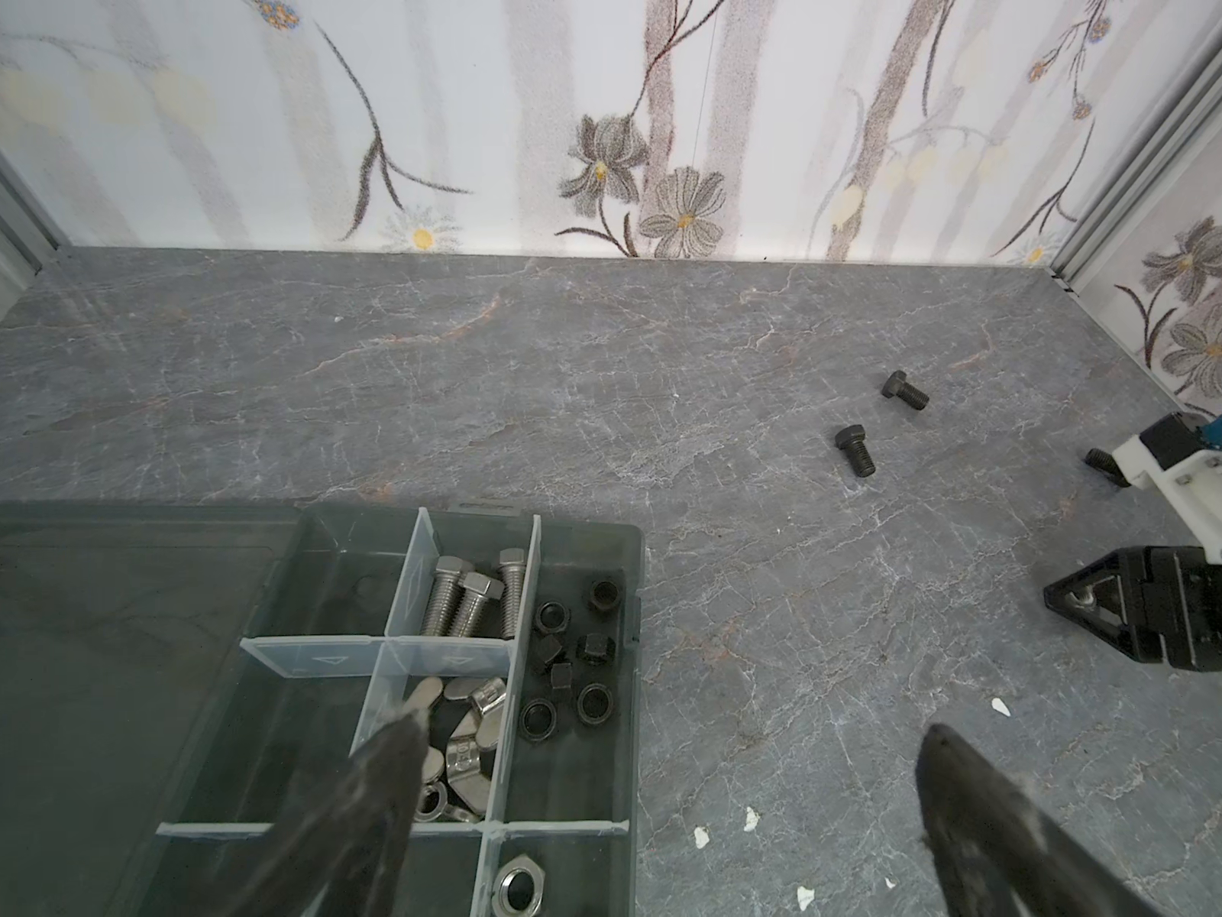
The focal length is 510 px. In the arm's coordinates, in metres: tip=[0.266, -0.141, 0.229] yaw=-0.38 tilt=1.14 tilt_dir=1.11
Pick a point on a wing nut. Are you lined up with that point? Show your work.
Wing nut: at (463, 750)
Going straight down, the gripper lands at: (595, 830)
Offset right in the picture ≈ -0.067 m
Offset up in the picture ≈ 0.033 m
Picture right, in the arm's axes = (cos(yaw), sin(yaw)) = (cos(-0.38), sin(-0.38)) = (0.929, -0.371)
Picture up, in the arm's axes = (-sin(yaw), cos(yaw)) = (0.371, 0.929)
Move = offset right × picture right + offset up × picture up = -0.067 × (0.929, -0.371) + 0.033 × (0.371, 0.929) = (-0.050, 0.056) m
Goal = tip + move = (0.266, -0.141) + (-0.050, 0.056) = (0.216, -0.085) m
Distance to move = √((-0.050)² + 0.056²) = 0.075 m
Lined up (within 0.02 m)? 0.075 ≥ 0.02, so no
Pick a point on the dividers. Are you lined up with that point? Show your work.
Dividers: at (329, 659)
Going straight down, the gripper lands at: (595, 830)
Offset right in the picture ≈ -0.141 m
Offset up in the picture ≈ 0.069 m
Picture right, in the arm's axes = (cos(yaw), sin(yaw)) = (cos(-0.38), sin(-0.38)) = (0.929, -0.371)
Picture up, in the arm's axes = (-sin(yaw), cos(yaw)) = (0.371, 0.929)
Move = offset right × picture right + offset up × picture up = -0.141 × (0.929, -0.371) + 0.069 × (0.371, 0.929) = (-0.105, 0.116) m
Goal = tip + move = (0.266, -0.141) + (-0.105, 0.116) = (0.161, -0.025) m
Distance to move = √((-0.105)² + 0.116²) = 0.156 m
Lined up (within 0.02 m)? 0.156 ≥ 0.02, so no
